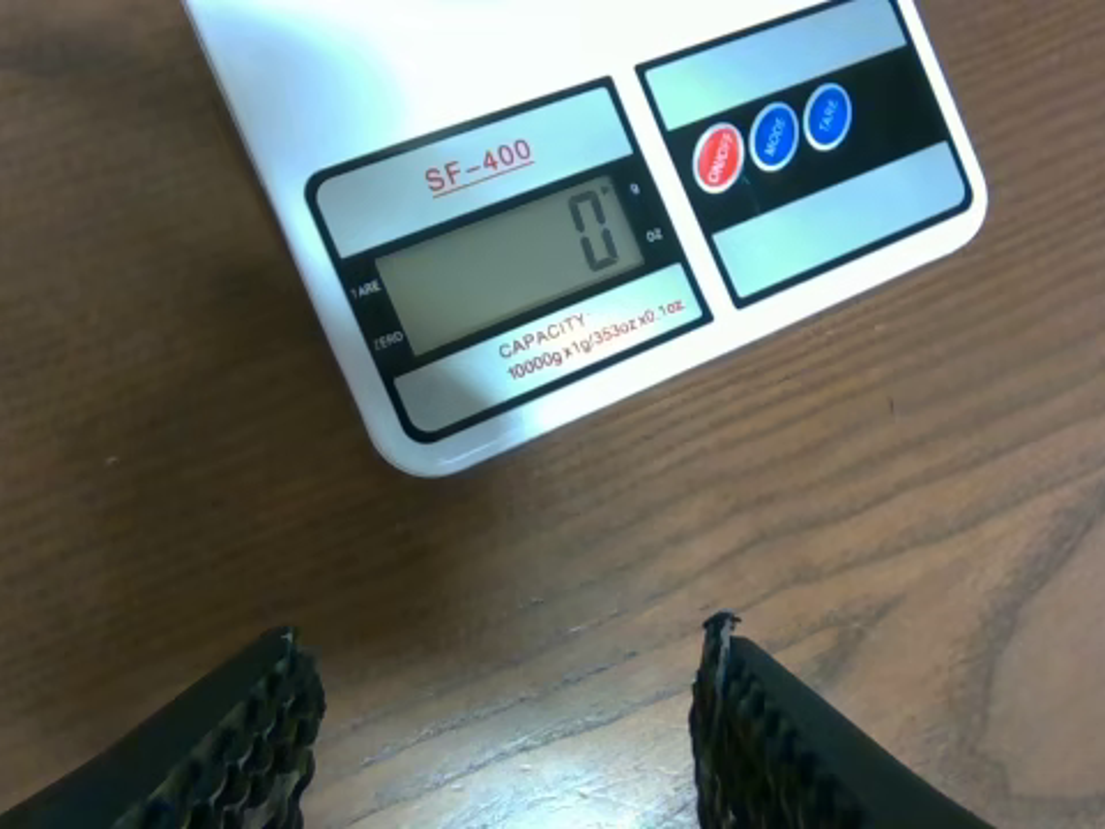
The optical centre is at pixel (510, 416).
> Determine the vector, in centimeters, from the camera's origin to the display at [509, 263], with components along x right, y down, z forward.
(-0.1, -3.0, 14.8)
